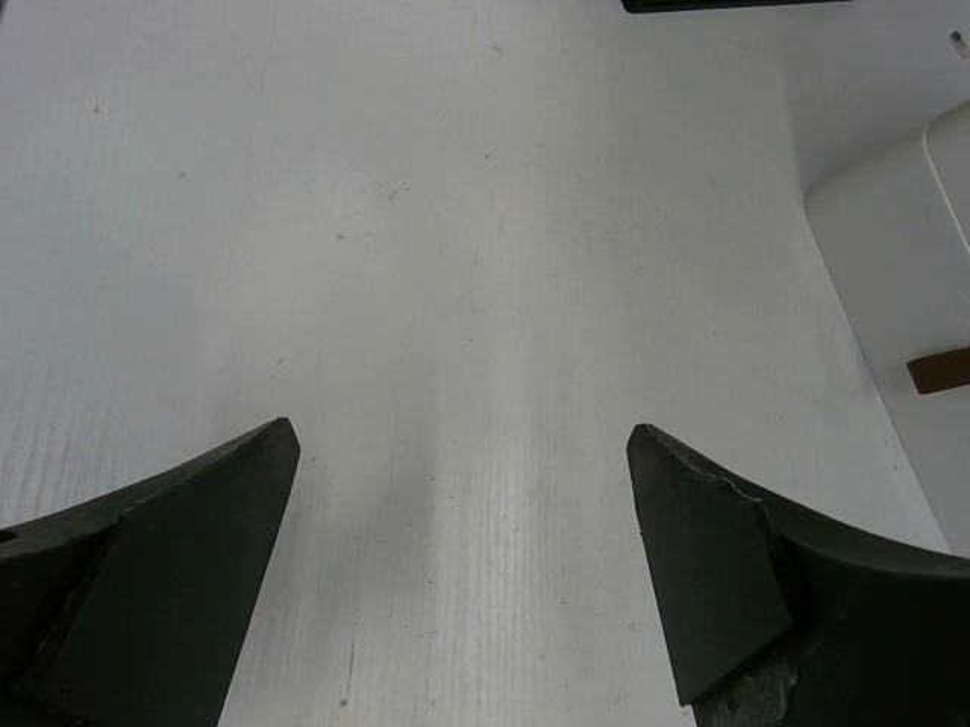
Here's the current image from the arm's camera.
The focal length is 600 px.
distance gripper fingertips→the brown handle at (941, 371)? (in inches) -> 12.8
